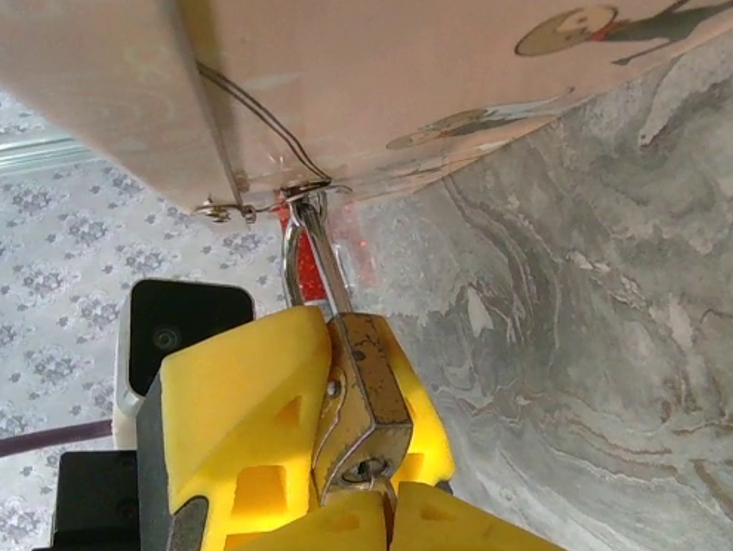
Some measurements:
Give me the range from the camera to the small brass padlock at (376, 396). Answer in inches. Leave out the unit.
4.0

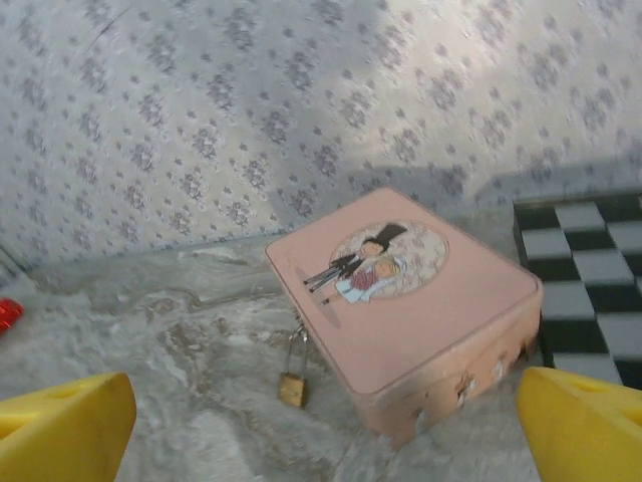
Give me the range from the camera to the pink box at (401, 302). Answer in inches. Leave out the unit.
13.4

